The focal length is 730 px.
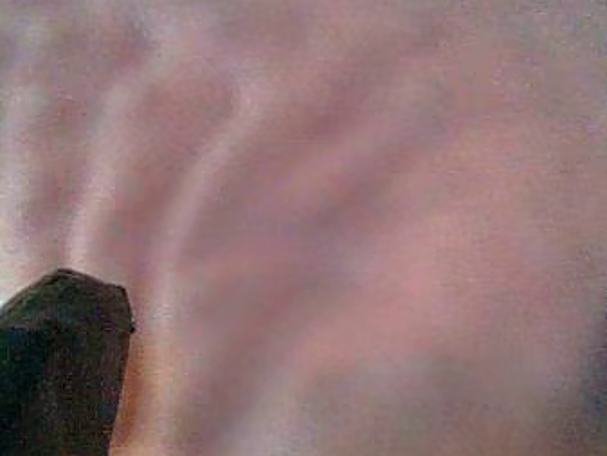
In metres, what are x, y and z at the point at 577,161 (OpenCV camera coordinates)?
(0.048, -0.012, 0.125)

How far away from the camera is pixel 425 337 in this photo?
114 millimetres

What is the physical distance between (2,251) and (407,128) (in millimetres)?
83

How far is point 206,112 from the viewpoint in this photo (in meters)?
0.137

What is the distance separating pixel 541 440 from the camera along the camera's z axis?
0.097 meters

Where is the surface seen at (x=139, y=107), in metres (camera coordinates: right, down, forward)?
(-0.031, -0.023, 0.138)

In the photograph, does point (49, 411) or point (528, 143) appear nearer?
point (49, 411)

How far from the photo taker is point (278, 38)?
142 millimetres

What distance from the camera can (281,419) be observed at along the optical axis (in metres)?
0.109

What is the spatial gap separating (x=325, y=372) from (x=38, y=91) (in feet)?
0.264

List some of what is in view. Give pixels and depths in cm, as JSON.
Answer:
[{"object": "pillow", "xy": [353, 226], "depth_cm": 12.5}]

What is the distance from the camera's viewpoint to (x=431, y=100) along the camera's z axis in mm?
144

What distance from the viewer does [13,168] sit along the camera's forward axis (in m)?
0.136

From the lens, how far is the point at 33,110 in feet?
0.461

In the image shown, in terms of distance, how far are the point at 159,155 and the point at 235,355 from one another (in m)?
0.041

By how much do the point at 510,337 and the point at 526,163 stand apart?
0.111ft

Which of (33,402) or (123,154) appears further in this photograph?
(123,154)

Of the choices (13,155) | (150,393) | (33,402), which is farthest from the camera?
(13,155)
